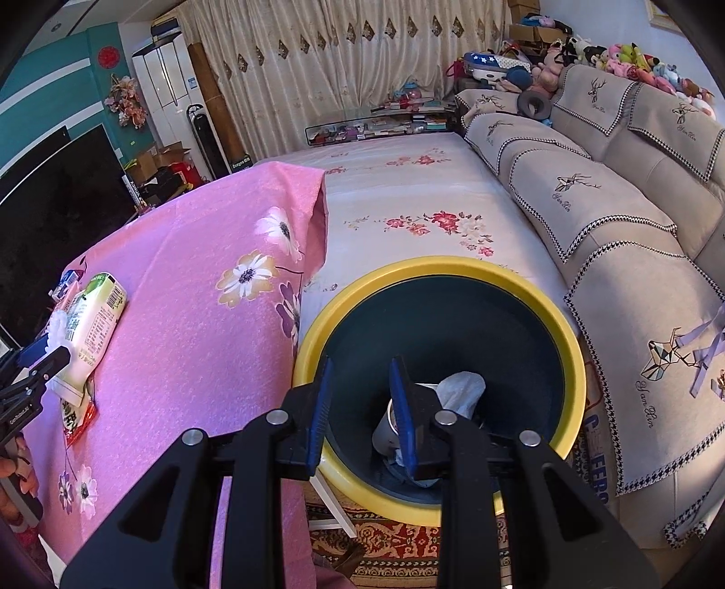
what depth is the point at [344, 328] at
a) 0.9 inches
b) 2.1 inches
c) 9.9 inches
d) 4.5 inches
c
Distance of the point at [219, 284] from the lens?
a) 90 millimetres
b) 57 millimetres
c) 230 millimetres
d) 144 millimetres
c
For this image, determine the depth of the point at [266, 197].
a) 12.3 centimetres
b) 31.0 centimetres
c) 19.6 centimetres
b
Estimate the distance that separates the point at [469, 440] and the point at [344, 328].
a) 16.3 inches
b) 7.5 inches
b
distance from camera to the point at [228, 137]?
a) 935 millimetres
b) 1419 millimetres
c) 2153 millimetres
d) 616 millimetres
c
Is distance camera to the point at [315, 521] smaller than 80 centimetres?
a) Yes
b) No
a
